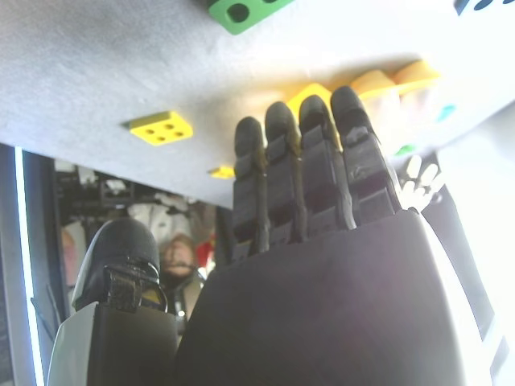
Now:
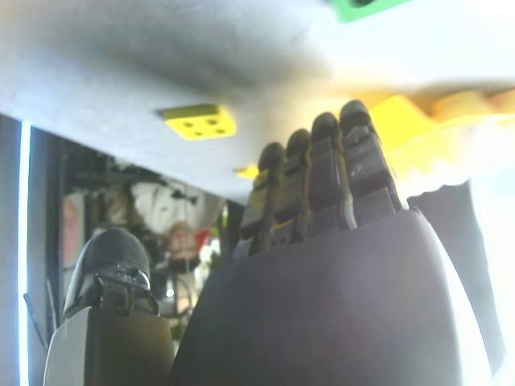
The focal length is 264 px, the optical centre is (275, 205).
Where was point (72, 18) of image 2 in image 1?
[40, 60]
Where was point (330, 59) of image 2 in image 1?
[244, 62]
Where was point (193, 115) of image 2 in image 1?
[152, 122]
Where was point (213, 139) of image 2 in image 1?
[176, 142]
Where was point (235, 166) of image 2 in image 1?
[207, 167]
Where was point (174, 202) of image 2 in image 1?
[170, 217]
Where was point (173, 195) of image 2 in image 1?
[169, 212]
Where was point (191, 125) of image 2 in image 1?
[153, 131]
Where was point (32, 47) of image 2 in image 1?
[15, 84]
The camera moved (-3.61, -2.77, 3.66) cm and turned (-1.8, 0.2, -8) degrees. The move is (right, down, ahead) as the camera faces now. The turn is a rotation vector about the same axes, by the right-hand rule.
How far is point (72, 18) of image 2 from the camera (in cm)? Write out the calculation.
Same point in image 1: (40, 60)
Lens distortion: too large to triangulate
Depth ≈ 9.7 cm
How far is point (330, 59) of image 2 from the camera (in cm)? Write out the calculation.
Same point in image 1: (244, 62)
Lens distortion: small
Corrected for the turn = (244, 62) rotated by (1.8, -0.2, 8) degrees = (264, 48)
Parallax in x = 264 - 330 = -66 px
Pixels from centre = 264 - 275 = -11 px
Depth = (focal length × move right - pixels from centre × move ahead) / parallax = (264 × (-3.61) - (-11) × 3.66) / (-66) = (-953.04 - (-40.26)) / (-66) = -912.78 / (-66) = 13.8 cm
